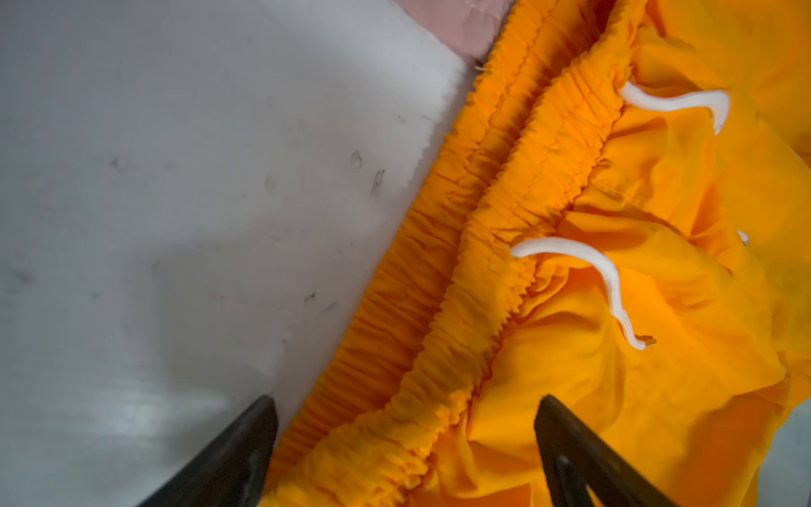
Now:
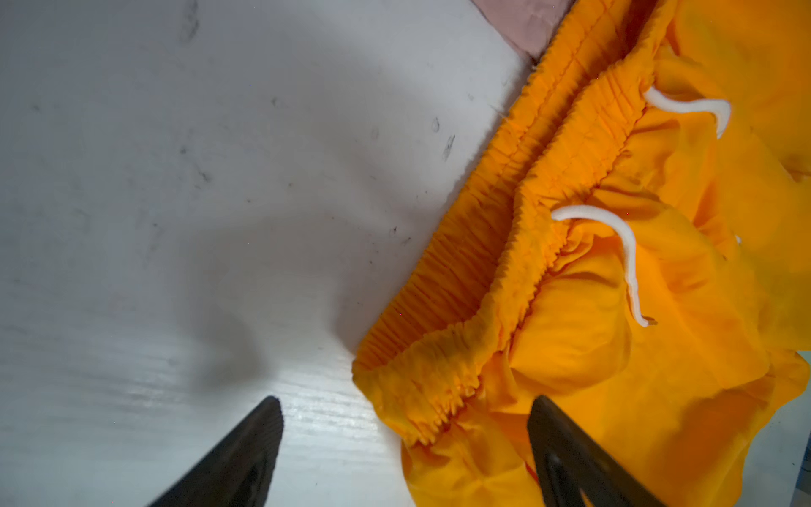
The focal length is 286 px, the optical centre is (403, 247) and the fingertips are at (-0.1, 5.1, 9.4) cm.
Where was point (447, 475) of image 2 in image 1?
out of view
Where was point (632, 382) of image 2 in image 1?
[630, 411]
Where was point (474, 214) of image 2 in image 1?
[415, 260]
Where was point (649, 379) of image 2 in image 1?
[649, 403]
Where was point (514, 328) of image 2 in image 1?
[470, 396]
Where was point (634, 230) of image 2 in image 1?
[616, 262]
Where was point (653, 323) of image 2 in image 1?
[651, 342]
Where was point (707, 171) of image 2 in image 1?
[705, 172]
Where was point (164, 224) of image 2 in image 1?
out of view
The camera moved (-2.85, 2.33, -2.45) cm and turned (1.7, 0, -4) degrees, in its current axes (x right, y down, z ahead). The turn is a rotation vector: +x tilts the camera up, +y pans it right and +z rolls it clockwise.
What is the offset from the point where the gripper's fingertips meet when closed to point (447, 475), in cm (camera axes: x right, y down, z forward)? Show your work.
In image 1: out of view, so can't triangulate
Depth: about 11.5 cm
Right of the camera: about 1.7 cm
Down from the camera: about 8.6 cm
Offset = (right, down, depth) - fingertips = (1.7, 8.6, 11.5) - (-0.1, 5.1, 9.4) = (1.8, 3.5, 2.1) cm
If I closed now, would that point be between the fingertips? no
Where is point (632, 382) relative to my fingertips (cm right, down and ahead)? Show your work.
In image 1: (630, 411)
Lens distortion: small
Corrected for the turn = (630, 411) rotated by (-1.7, 0, 4) degrees = (622, 438)
Shift in y = 438 - 382 = 56 px
Pixels from centre = 438 - 247 = 191 px
Depth = (focal length * move down - pixels from centre * move ahead) / shift = (286 * 2.33 - 191 * (-2.45)) / 56 = (666.38 - (-467.95)) / 56 = 1134.33 / 56 = 20.3 cm
Right of the camera: about 16.3 cm
Down from the camera: about 9.0 cm
Offset = (right, down, depth) - fingertips = (16.3, 9.0, 20.3) - (-0.1, 5.1, 9.4) = (16.4, 3.9, 10.9) cm
If I closed now, would that point be between the fingertips? no
